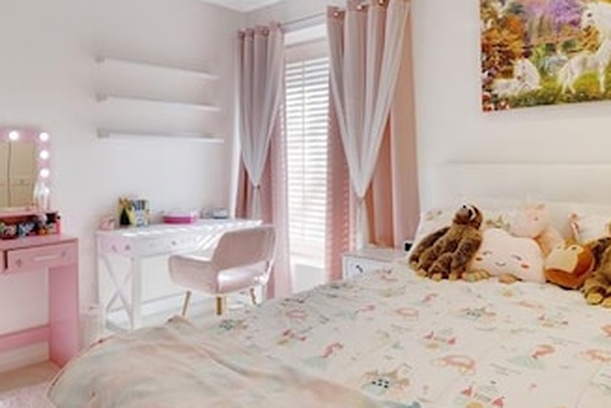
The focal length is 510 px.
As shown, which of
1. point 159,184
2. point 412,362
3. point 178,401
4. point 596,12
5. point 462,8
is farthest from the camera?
point 159,184

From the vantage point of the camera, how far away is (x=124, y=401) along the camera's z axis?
1326 millimetres

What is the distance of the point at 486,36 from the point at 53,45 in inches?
109

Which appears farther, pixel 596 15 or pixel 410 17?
pixel 410 17

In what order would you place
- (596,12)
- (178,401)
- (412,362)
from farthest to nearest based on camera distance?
(596,12) > (412,362) > (178,401)

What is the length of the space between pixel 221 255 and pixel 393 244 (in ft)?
3.74

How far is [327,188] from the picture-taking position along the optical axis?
3750 mm

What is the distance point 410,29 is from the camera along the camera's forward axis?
10.9 feet

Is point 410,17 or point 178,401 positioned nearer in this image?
point 178,401

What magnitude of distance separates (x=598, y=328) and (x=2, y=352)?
324 centimetres

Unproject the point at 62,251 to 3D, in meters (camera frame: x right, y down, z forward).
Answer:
(-1.42, 0.27, 3.07)

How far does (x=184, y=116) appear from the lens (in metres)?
4.14

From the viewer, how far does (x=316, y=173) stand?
13.8ft

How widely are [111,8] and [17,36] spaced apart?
0.69 meters

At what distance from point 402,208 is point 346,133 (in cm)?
65

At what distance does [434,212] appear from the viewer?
2.96 m

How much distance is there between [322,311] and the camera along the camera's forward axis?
6.46 feet

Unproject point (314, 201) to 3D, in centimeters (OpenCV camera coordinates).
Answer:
(8, -4, 425)

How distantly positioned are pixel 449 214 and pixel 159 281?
2.32 meters

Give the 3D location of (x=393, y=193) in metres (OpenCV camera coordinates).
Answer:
(0.58, -0.08, 3.40)

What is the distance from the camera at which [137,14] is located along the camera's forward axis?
3732 mm

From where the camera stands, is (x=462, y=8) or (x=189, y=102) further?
(x=189, y=102)

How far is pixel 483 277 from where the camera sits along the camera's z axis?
2.45m
